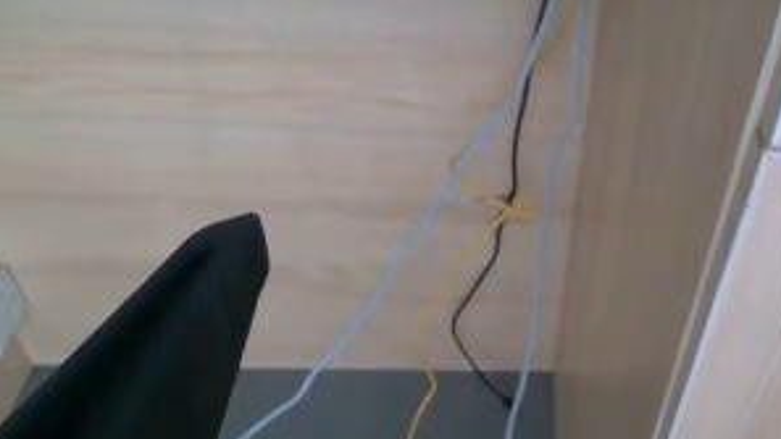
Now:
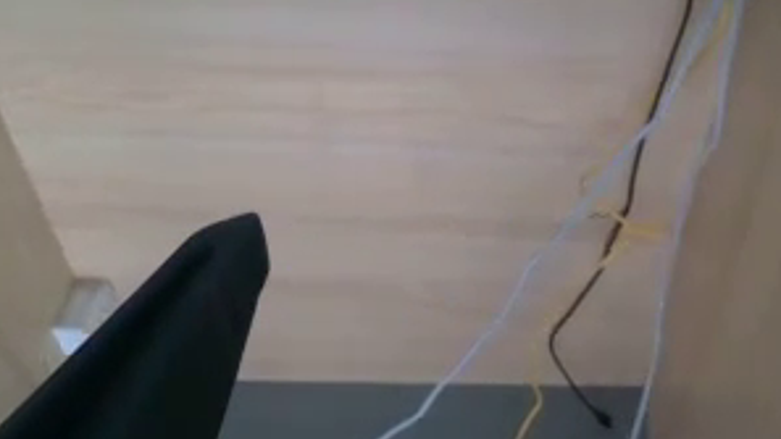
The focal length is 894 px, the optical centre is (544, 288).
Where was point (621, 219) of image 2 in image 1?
[506, 201]
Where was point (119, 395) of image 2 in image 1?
on the gripper
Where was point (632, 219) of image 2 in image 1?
[517, 201]
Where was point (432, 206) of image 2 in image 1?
[319, 189]
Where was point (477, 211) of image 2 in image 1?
[364, 194]
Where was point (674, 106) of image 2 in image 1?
[547, 86]
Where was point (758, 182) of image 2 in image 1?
[610, 159]
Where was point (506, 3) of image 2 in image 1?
out of view
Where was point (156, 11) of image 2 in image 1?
out of view
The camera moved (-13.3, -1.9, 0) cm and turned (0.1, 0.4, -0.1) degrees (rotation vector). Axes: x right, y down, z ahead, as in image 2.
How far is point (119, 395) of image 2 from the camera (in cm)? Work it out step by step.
Match in image 1: it moves with the camera, so can't triangulate
Depth ≈ 9.5 cm
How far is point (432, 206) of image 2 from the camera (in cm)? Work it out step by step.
Match in image 1: (319, 189)
Lens distortion: small
Without the rotation = (319, 189) rotated by (-0.1, -0.4, 0.1) degrees = (313, 190)
Shift in x = 313 - 432 = -119 px
Pixels from centre = 313 - 544 = -231 px
Depth = (focal length · move right - pixels from centre · move ahead) / shift = (894 · (-13.3) - (-231) · 0) / (-119) = (-11890.2 - 0) / (-119) = -11890.2 / (-119) = 99.9 cm
